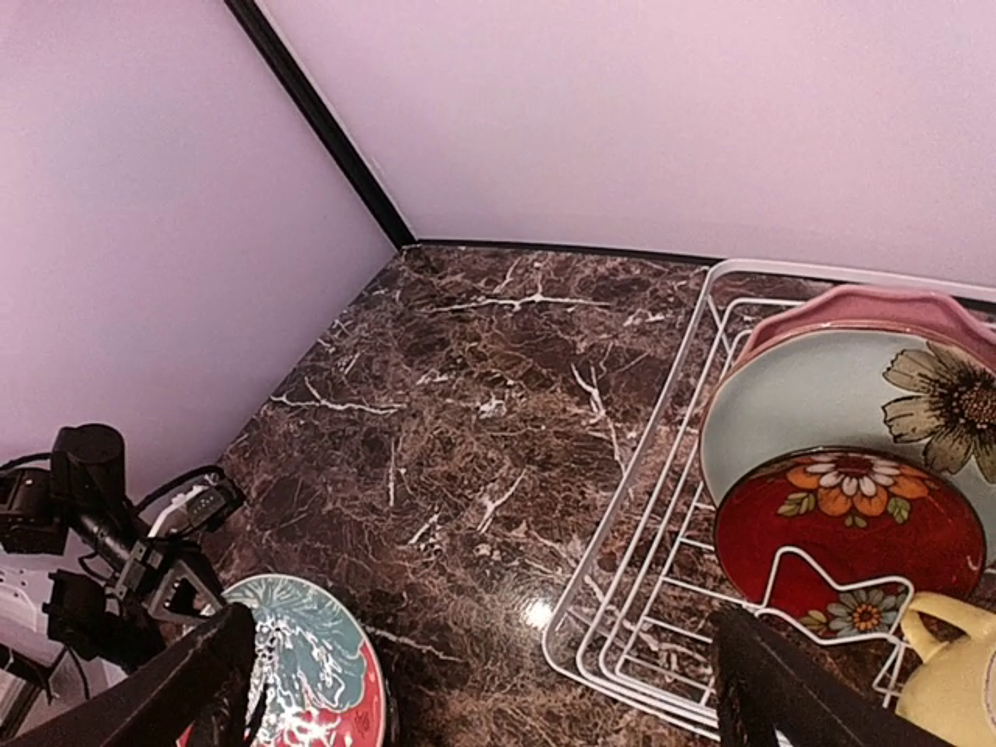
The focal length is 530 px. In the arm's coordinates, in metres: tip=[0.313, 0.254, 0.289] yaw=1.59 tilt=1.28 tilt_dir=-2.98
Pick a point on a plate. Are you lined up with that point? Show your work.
Plate: at (904, 396)
Spot straight below the gripper: (672, 743)
Gap right in the image ≈ 0.160 m
Gap up in the image ≈ 0.105 m
Image right, in the arm's axes = (cos(yaw), sin(yaw)) = (cos(1.59), sin(1.59)) = (-0.019, 1.000)
Image up, in the arm's axes = (-sin(yaw), cos(yaw)) = (-1.000, -0.019)
Move = gap right × image right + gap up × image up = 0.160 × (-0.019, 1.000) + 0.105 × (-1.000, -0.019) = (-0.108, 0.158) m
Target = tip + move = (0.313, 0.254) + (-0.108, 0.158) = (0.205, 0.412) m
Distance to move = √((-0.108)² + 0.158²) = 0.191 m
Lined up (within 0.02 m)? 0.191 ≥ 0.02, so no
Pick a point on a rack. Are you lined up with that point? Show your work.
Rack: at (627, 631)
Spot straight below the gripper: (672, 743)
Gap right in the image ≈ -0.020 m
Gap up in the image ≈ 0.086 m
Image right, in the arm's axes = (cos(yaw), sin(yaw)) = (cos(1.59), sin(1.59)) = (-0.019, 1.000)
Image up, in the arm's axes = (-sin(yaw), cos(yaw)) = (-1.000, -0.019)
Move = gap right × image right + gap up × image up = -0.020 × (-0.019, 1.000) + 0.086 × (-1.000, -0.019) = (-0.086, -0.022) m
Target = tip + move = (0.313, 0.254) + (-0.086, -0.022) = (0.227, 0.232) m
Distance to move = √((-0.086)² + (-0.022)²) = 0.089 m
Lined up (within 0.02 m)? 0.089 ≥ 0.02, so no
